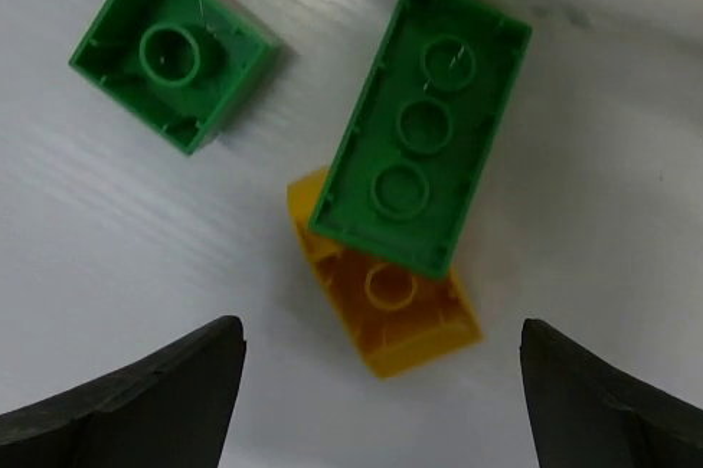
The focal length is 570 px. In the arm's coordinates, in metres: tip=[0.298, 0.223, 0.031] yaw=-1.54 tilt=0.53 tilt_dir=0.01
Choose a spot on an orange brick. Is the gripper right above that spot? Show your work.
Orange brick: pixel (396, 307)
Spot straight below the gripper: (379, 330)
Offset right in the image ≈ 0.004 m
Offset up in the image ≈ 0.008 m
Image right, in the arm's axes = (cos(yaw), sin(yaw)) = (cos(-1.54), sin(-1.54)) = (0.031, -1.000)
Image up, in the arm's axes = (-sin(yaw), cos(yaw)) = (1.000, 0.031)
Move = offset right × image right + offset up × image up = 0.004 × (0.031, -1.000) + 0.008 × (1.000, 0.031) = (0.008, -0.004) m
Target = tip + move = (0.298, 0.223) + (0.008, -0.004) = (0.306, 0.219) m
Distance to move = √(0.008² + (-0.004)²) = 0.009 m
Lined up (within 0.02 m)? 0.009 < 0.02, so yes
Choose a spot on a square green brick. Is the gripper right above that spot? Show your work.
Square green brick: pixel (175, 46)
Spot straight below the gripper: (379, 330)
Offset right in the image ≈ -0.045 m
Offset up in the image ≈ 0.070 m
Image right, in the arm's axes = (cos(yaw), sin(yaw)) = (cos(-1.54), sin(-1.54)) = (0.031, -1.000)
Image up, in the arm's axes = (-sin(yaw), cos(yaw)) = (1.000, 0.031)
Move = offset right × image right + offset up × image up = -0.045 × (0.031, -1.000) + 0.070 × (1.000, 0.031) = (0.069, 0.047) m
Target = tip + move = (0.298, 0.223) + (0.069, 0.047) = (0.367, 0.270) m
Distance to move = √(0.069² + 0.047²) = 0.083 m
Lined up (within 0.02 m)? 0.083 ≥ 0.02, so no
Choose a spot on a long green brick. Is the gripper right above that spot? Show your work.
Long green brick: pixel (421, 123)
Spot straight below the gripper: (379, 330)
Offset right in the image ≈ 0.011 m
Offset up in the image ≈ 0.054 m
Image right, in the arm's axes = (cos(yaw), sin(yaw)) = (cos(-1.54), sin(-1.54)) = (0.031, -1.000)
Image up, in the arm's axes = (-sin(yaw), cos(yaw)) = (1.000, 0.031)
Move = offset right × image right + offset up × image up = 0.011 × (0.031, -1.000) + 0.054 × (1.000, 0.031) = (0.054, -0.009) m
Target = tip + move = (0.298, 0.223) + (0.054, -0.009) = (0.352, 0.214) m
Distance to move = √(0.054² + (-0.009)²) = 0.055 m
Lined up (within 0.02 m)? 0.055 ≥ 0.02, so no
